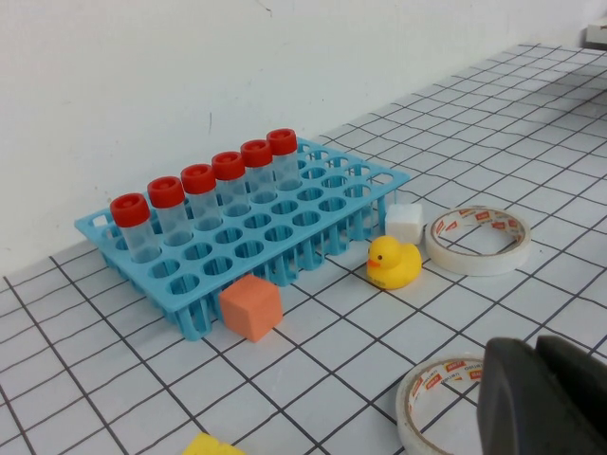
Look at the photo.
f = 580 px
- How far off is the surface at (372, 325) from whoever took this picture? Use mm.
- 454mm
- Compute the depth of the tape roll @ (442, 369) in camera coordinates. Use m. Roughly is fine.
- 0.37m
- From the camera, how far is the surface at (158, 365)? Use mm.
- 443mm
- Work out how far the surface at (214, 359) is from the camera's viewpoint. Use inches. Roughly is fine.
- 17in
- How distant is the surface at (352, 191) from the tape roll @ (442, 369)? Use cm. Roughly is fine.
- 23cm
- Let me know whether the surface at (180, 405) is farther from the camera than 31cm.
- Yes
